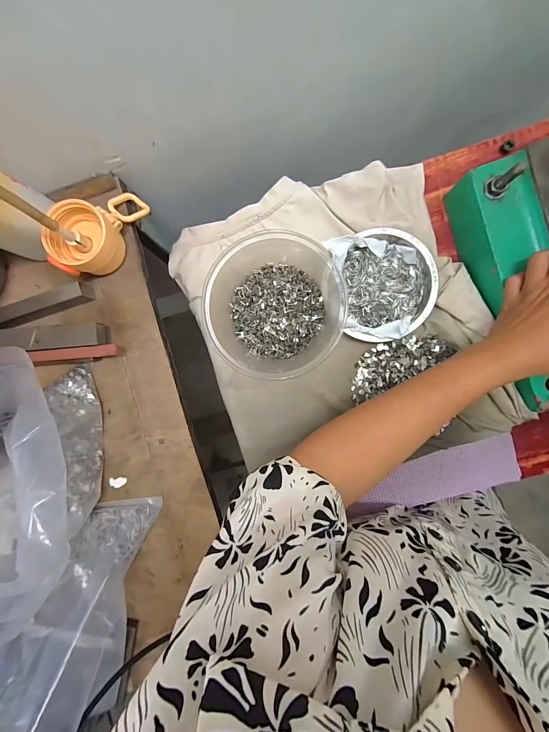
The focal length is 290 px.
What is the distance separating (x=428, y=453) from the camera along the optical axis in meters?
0.351

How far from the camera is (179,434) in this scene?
342mm

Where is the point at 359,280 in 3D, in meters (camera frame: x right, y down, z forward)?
(0.100, -0.100, 0.344)

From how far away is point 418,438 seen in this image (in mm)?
258

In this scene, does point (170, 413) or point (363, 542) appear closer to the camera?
point (363, 542)

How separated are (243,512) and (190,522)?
0.532ft

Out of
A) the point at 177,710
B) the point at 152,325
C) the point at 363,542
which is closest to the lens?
the point at 177,710

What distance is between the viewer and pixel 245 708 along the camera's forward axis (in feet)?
0.377

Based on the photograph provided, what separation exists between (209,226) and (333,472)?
30.8 centimetres

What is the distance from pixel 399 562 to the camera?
0.670ft

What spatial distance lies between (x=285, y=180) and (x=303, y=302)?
0.488 feet

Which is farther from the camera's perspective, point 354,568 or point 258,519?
point 258,519

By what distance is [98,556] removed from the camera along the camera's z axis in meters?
0.335

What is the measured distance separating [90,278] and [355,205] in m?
0.321

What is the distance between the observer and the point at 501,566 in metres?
0.242

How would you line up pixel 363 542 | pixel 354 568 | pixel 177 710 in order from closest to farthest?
pixel 177 710, pixel 354 568, pixel 363 542

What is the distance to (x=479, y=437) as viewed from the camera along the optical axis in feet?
1.119

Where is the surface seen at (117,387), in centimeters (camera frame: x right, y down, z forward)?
(-18.5, 2.5, 34.6)

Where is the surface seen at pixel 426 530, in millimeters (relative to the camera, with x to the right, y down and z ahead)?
(137, 149, 265)

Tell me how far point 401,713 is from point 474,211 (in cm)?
38.8

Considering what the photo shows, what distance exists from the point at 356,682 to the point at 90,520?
321 millimetres

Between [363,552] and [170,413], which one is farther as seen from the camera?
[170,413]

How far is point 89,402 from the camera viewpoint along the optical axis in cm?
33.2
